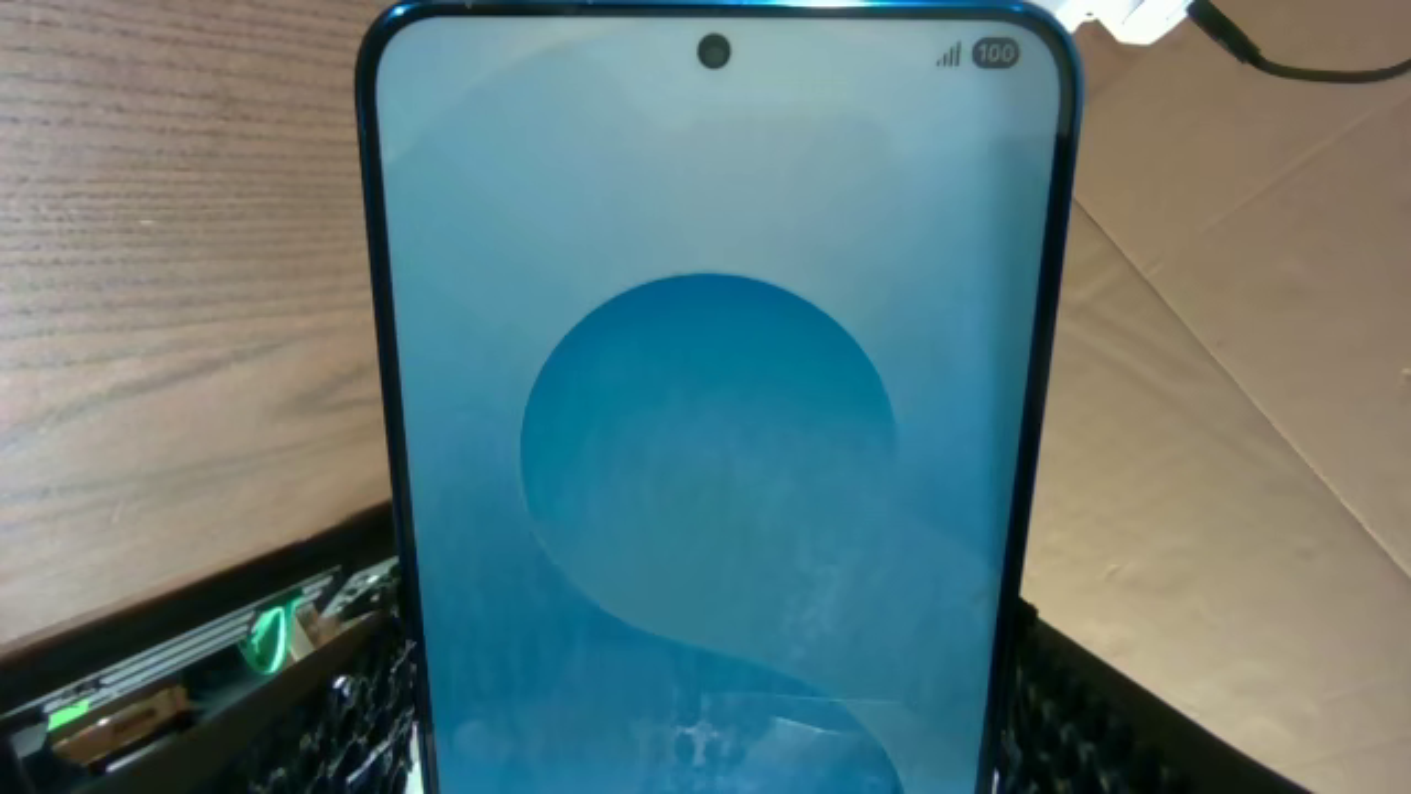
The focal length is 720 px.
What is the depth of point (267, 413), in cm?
25.7
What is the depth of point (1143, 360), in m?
0.716
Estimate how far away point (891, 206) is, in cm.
7.3
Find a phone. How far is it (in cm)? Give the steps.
Location: (717, 201)
Edge pixels: (384, 398), (1041, 398)
Size in pixels = 1041 - 384 = 657 px
True size ≈ 7.2 cm
Distance from the camera = focal length * true size / size in pixels = 720 * 7.2 / 657 = 7.9 cm
